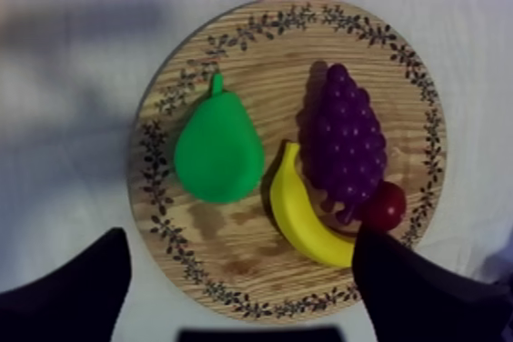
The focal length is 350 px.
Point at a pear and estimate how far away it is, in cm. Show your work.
Pixel: (217, 152)
Opposite edges: (197, 197), (246, 111)
Apparent size = sqrt((246 - 197)^2 + (197 - 111)^2) = 99 px
Physical size ≈ 7.7 cm
Distance = focal length * physical size / apparent size = 350 * 7.7 / 99 = 27.2 cm
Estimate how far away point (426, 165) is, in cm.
34.5
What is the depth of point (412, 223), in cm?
35.8
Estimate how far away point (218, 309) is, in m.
0.344
